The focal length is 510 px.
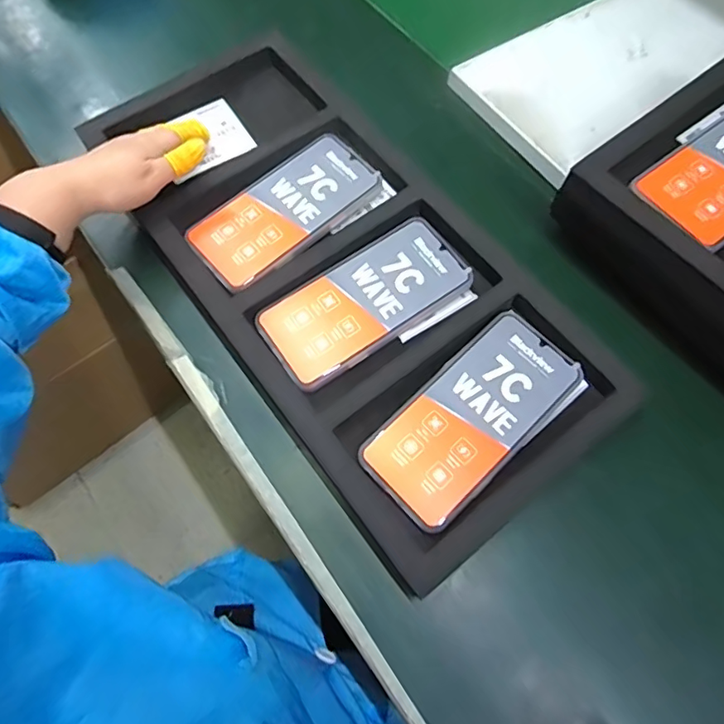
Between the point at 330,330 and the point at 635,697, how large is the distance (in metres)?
0.323

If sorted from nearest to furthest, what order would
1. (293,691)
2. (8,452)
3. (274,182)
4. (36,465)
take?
1. (293,691)
2. (8,452)
3. (274,182)
4. (36,465)

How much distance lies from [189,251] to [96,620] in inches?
10.68

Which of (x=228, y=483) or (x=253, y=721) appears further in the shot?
(x=228, y=483)

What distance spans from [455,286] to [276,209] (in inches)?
6.53

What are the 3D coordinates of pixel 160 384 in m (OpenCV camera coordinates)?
(-0.506, 0.057, 1.281)

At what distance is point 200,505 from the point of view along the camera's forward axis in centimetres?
106.2

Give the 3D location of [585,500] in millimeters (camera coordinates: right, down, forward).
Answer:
(180, 112, 412)

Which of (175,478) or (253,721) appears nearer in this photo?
(253,721)

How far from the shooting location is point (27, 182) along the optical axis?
35.7 cm

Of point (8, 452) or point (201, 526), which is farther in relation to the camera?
point (201, 526)

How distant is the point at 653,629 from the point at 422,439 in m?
0.198

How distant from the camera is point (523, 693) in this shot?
35.3 centimetres

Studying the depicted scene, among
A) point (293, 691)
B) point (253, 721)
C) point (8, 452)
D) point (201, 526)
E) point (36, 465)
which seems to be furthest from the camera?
point (36, 465)

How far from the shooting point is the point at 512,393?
14.63 inches

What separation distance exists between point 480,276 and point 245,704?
32.6 cm

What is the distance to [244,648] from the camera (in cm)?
29.2

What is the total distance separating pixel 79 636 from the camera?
22.0cm

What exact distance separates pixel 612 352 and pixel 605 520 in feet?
0.431

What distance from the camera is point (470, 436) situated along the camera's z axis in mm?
361

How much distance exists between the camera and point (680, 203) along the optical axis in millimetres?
377

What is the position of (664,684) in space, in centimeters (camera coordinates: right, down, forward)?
(19.5, 20.7, 32.9)

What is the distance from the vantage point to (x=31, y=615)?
0.203 meters
